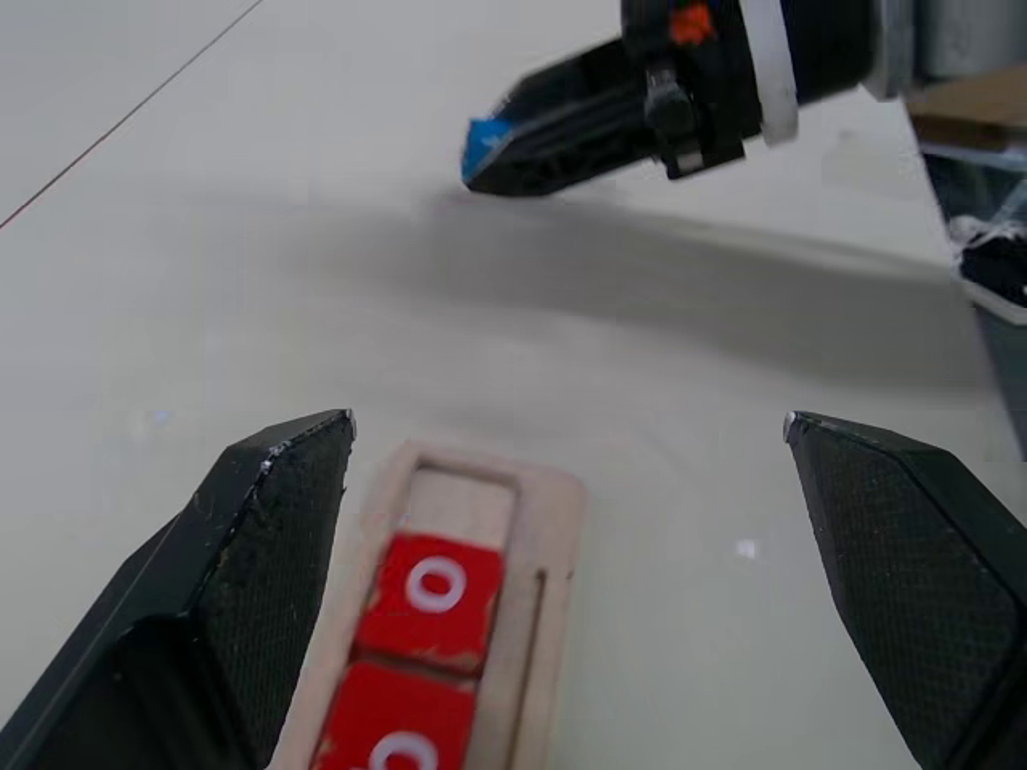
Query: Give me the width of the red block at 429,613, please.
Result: 31 millimeters
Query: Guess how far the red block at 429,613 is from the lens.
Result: 158 millimeters
